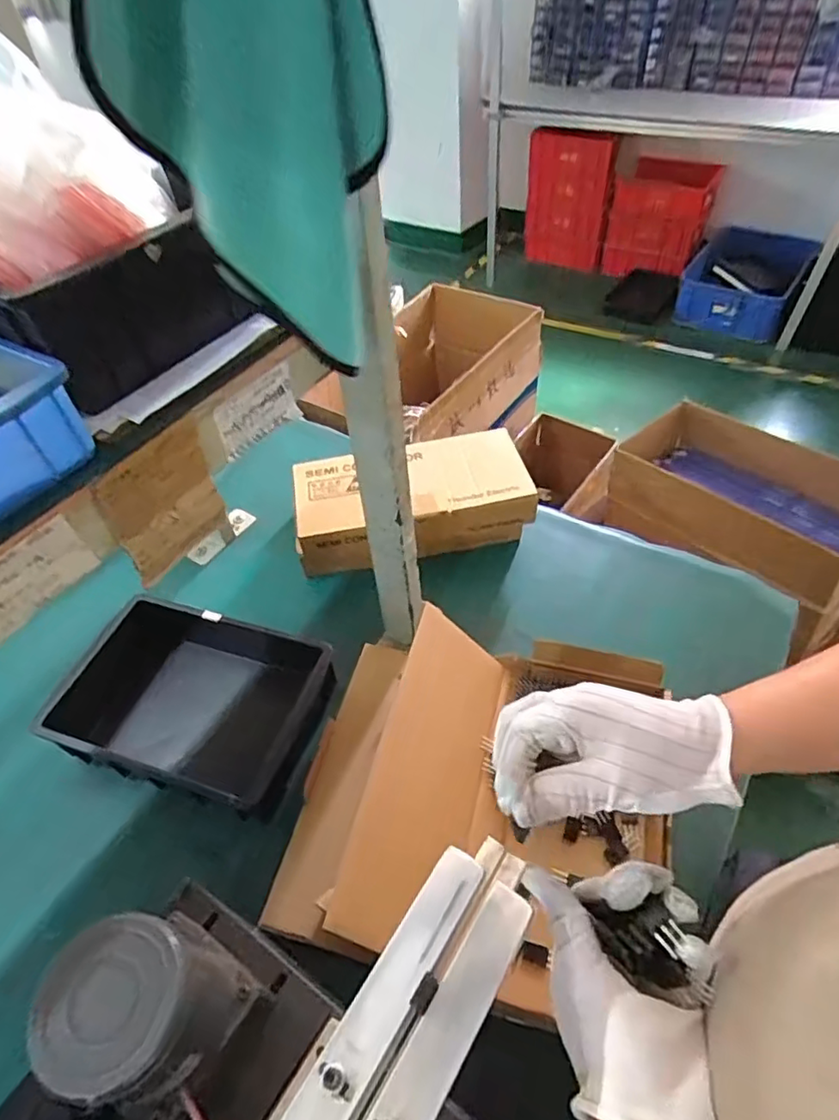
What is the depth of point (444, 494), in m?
0.828
